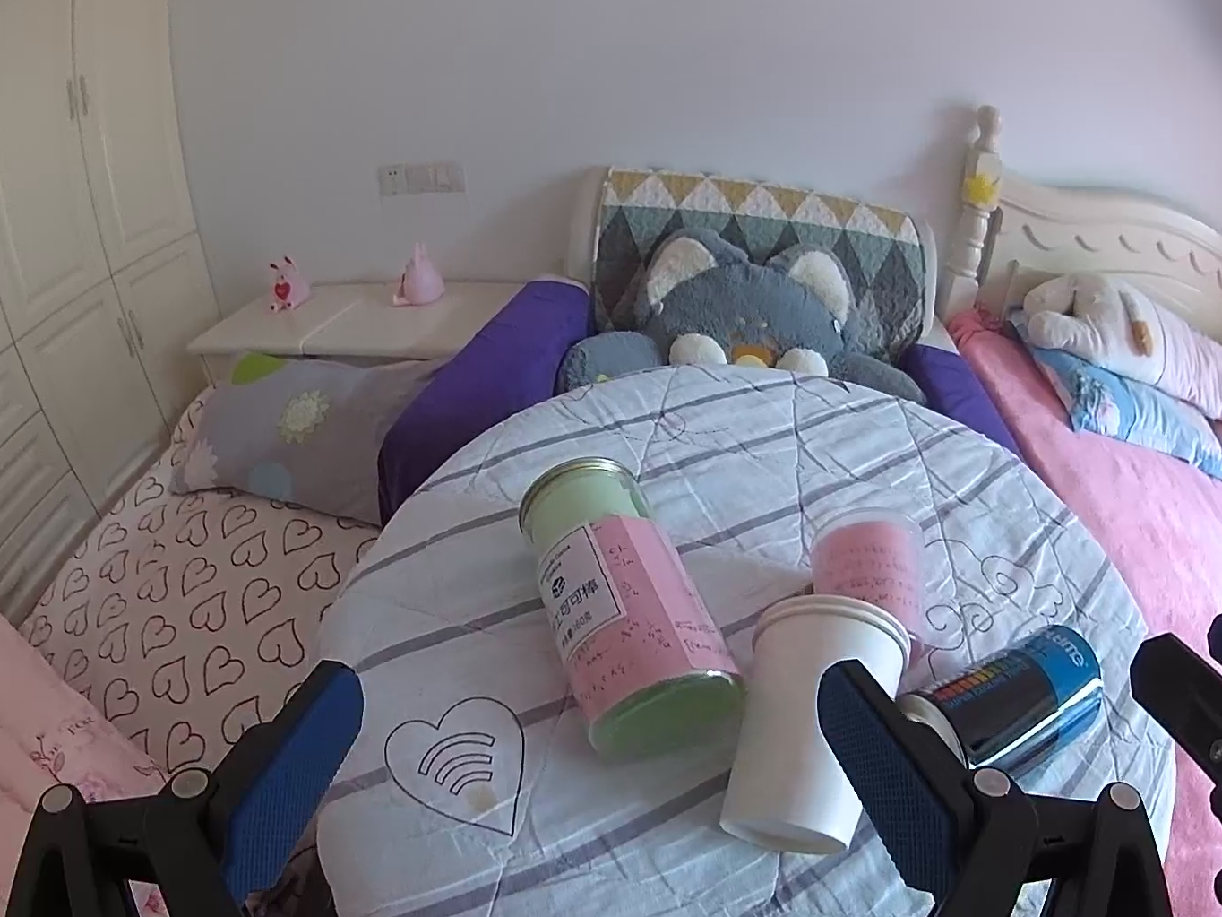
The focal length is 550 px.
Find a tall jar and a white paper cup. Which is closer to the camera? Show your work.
Tall jar: pixel (650, 670), depth ≈ 19.0 cm
White paper cup: pixel (789, 795), depth ≈ 16.4 cm
Depths: 16.4 < 19.0
Answer: white paper cup
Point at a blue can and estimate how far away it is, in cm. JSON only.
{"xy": [1028, 698], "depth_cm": 16.8}
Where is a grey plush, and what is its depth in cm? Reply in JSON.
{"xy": [740, 302], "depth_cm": 86.7}
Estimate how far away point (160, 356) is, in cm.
138.2
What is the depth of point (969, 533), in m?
0.321
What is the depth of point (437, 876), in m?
0.181
